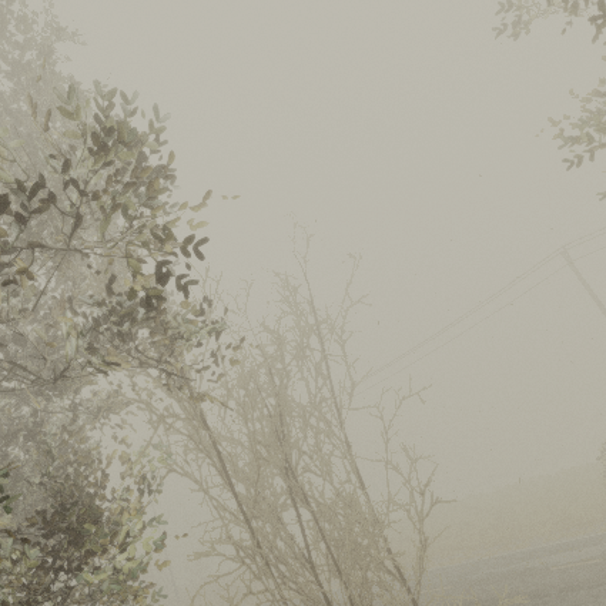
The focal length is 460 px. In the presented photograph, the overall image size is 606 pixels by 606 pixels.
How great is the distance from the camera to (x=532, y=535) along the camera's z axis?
21499 mm

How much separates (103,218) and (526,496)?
32.8 metres

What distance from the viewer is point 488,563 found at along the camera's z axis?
61.2 ft

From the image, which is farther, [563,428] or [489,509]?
[563,428]

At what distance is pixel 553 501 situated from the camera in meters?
26.4

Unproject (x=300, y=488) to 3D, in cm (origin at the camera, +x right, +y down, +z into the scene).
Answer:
(-11, 393, 935)

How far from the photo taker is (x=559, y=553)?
55.3ft

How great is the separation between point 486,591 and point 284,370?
39.2ft

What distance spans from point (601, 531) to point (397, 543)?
48.7 ft

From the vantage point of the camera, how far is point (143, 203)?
433cm

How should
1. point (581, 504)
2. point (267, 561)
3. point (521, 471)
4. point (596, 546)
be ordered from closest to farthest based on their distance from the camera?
point (267, 561)
point (596, 546)
point (581, 504)
point (521, 471)

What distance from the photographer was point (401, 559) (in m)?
24.7

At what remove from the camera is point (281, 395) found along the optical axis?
9.80 m

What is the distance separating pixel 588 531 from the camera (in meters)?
19.2

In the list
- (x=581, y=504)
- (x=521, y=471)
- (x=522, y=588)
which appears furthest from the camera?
(x=521, y=471)

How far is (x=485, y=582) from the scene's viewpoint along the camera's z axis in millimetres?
16354

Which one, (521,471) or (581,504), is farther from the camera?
(521,471)

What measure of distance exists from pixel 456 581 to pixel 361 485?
34.3ft

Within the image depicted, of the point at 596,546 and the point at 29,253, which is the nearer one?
the point at 29,253
